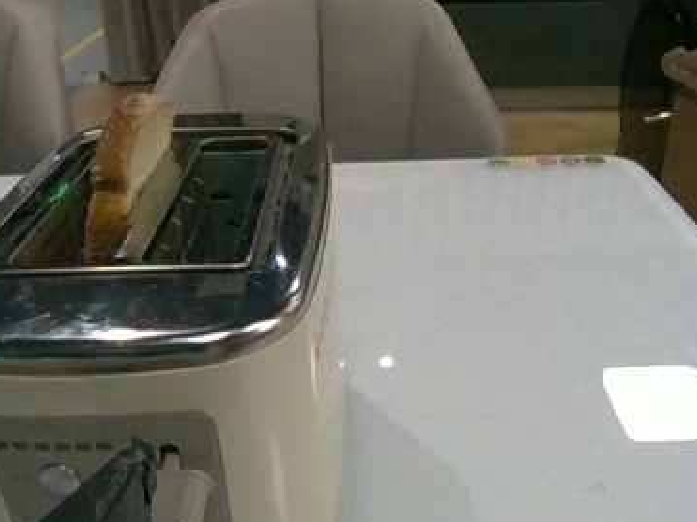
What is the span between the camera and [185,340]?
0.848 ft

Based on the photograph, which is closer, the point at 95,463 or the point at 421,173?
the point at 95,463

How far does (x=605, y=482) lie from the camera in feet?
1.47

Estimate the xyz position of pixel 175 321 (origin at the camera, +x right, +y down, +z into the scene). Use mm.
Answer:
(-59, 21, 265)

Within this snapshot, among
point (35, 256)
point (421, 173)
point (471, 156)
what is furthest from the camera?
point (471, 156)

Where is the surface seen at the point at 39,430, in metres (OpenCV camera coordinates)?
(-0.108, 0.059, 0.268)

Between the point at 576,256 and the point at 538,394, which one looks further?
the point at 576,256

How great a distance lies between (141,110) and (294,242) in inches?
4.10

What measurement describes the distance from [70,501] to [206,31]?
1.03 metres

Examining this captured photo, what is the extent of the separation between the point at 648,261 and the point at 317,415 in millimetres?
460

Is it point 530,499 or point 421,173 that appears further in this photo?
point 421,173

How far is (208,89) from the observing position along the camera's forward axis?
103.6 cm

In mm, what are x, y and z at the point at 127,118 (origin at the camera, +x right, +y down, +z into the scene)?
(-99, -64, 347)

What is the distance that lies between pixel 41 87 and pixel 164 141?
74.2 cm

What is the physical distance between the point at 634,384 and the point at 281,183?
0.31 m

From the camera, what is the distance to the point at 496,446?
478mm

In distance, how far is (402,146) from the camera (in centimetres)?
106.8

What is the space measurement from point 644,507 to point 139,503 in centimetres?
40.2

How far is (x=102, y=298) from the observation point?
0.28m

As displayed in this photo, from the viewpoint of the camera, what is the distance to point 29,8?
1076 millimetres

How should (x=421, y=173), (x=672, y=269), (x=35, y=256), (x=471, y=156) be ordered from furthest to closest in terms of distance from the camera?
(x=471, y=156) > (x=421, y=173) > (x=672, y=269) > (x=35, y=256)

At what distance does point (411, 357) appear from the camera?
0.56m

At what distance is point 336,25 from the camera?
1.07 metres
